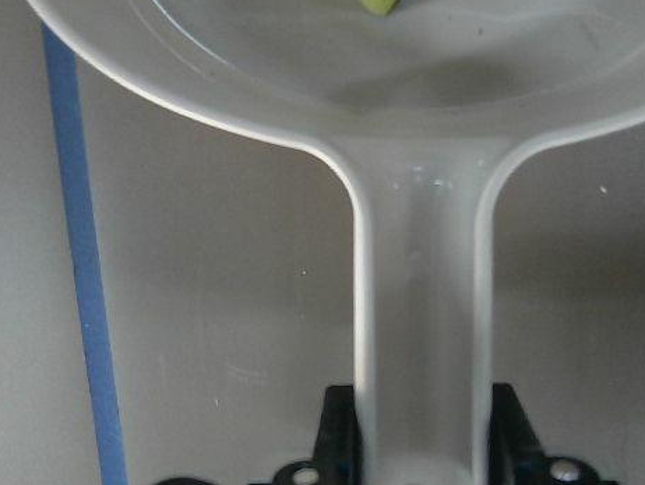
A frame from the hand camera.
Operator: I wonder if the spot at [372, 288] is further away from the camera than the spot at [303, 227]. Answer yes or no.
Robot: No.
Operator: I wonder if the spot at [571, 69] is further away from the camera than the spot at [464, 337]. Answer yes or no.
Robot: Yes.
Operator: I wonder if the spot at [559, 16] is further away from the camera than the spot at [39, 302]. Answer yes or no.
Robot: No.
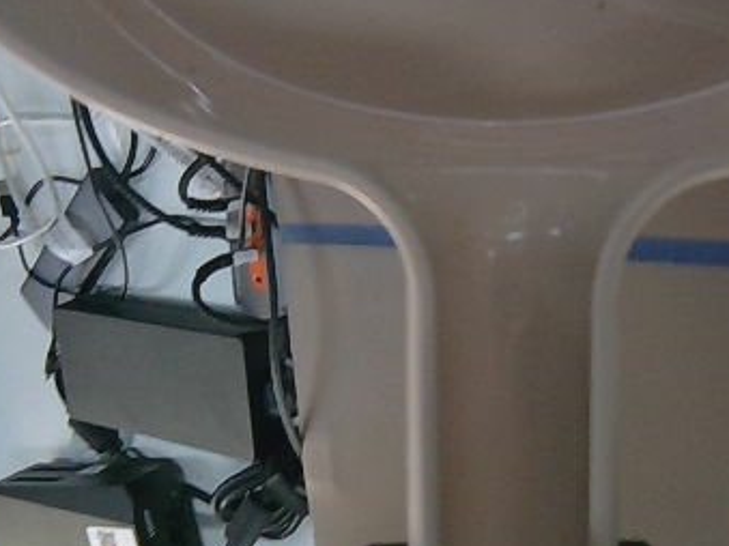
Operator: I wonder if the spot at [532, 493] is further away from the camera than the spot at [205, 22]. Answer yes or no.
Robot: No.
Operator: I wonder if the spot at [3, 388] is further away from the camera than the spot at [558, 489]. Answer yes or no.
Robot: Yes.
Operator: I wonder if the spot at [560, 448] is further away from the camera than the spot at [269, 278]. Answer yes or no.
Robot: No.
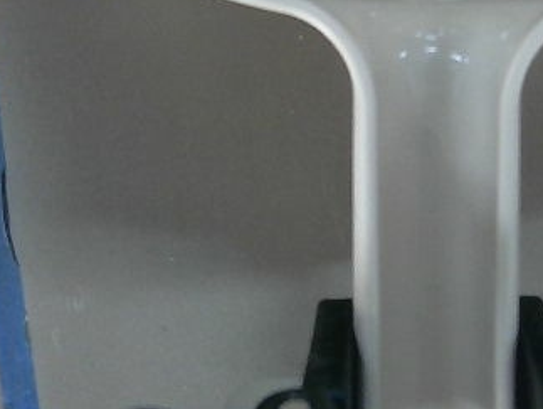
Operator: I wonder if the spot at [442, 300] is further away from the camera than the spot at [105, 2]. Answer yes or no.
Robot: No.
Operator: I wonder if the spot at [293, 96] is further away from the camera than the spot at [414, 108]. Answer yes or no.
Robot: Yes.
